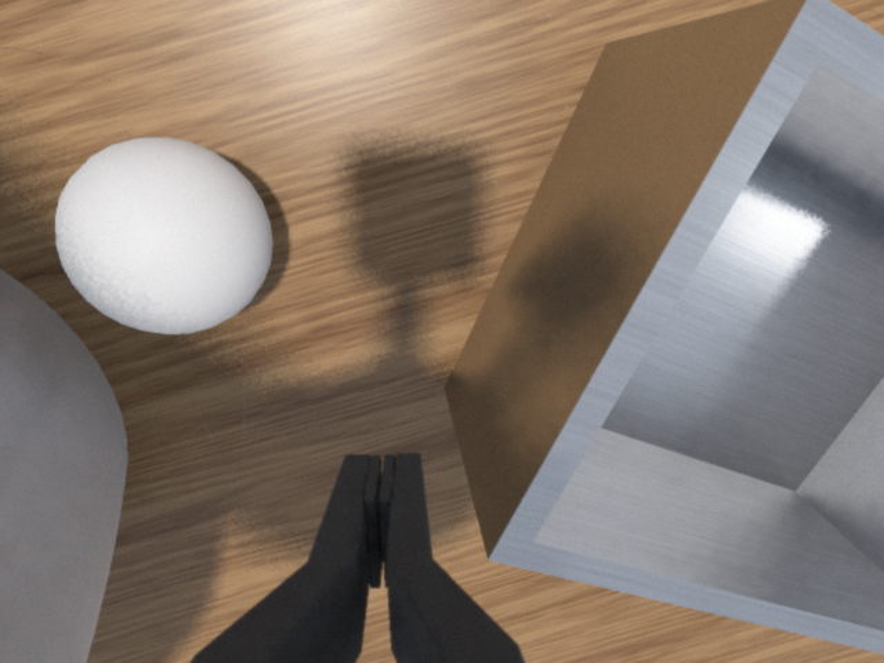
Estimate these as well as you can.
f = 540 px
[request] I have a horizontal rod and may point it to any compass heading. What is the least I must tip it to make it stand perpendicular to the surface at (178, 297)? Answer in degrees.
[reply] about 64°
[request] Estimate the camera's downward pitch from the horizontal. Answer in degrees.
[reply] about 66°
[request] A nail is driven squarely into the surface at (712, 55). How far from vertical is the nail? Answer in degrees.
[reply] about 90°
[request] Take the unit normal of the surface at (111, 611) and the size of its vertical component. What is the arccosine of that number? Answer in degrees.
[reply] about 0°
